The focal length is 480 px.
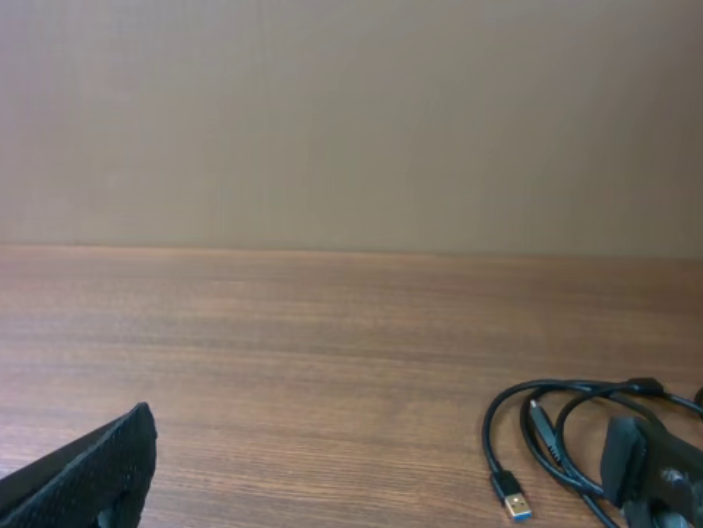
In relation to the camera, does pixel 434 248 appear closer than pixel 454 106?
No

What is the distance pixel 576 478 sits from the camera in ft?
0.932

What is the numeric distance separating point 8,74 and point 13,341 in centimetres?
36.3

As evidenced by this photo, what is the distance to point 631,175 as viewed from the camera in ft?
1.785

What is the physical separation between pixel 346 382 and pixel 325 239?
0.288 metres

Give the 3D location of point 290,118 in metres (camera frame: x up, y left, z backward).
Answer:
(0.180, 0.074, -0.591)

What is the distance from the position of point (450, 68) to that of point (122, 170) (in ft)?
1.486

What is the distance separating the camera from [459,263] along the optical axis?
592 millimetres

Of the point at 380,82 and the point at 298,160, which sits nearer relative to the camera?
the point at 380,82

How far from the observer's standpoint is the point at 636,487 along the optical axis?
8.3 cm

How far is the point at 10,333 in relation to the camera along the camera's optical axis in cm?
50.6

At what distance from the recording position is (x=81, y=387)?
0.418 m

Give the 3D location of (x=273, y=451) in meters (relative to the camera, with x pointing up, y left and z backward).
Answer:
(-0.131, 0.054, -0.338)

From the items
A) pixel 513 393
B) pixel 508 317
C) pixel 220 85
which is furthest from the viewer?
pixel 220 85

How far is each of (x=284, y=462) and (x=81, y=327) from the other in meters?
0.302

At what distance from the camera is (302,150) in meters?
0.606

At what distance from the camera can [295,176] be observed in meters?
0.623
